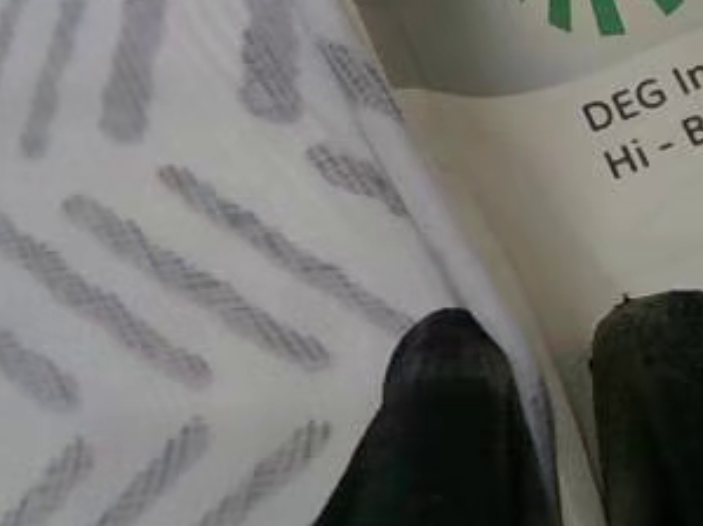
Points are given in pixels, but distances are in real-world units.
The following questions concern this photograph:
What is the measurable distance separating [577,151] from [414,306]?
0.029 m

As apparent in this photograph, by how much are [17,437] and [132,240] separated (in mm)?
27

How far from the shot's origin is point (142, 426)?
115mm

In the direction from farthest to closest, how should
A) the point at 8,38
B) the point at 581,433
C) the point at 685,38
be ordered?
the point at 8,38, the point at 685,38, the point at 581,433

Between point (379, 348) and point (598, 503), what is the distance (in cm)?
3.0

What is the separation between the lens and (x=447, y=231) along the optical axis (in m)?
0.107

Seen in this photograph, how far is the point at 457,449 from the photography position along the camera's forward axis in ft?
0.233

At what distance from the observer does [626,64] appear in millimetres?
119

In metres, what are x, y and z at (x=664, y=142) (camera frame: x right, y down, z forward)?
(0.038, -0.015, 0.113)

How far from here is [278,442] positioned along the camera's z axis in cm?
10.7

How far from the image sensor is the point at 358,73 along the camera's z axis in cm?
12.1

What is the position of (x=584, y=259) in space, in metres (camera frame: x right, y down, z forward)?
(0.027, 0.000, 0.108)

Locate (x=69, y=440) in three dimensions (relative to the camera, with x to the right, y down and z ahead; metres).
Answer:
(-0.033, 0.021, 0.117)

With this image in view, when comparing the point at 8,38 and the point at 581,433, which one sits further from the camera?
the point at 8,38

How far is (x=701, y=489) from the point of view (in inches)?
2.49

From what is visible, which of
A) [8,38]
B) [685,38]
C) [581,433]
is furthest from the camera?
[8,38]

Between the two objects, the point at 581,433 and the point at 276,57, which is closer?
the point at 581,433

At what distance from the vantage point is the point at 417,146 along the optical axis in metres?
0.114

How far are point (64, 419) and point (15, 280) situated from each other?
0.021 metres

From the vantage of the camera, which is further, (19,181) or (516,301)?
(19,181)

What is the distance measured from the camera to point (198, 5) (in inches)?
5.35

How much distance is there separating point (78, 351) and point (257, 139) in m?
0.034
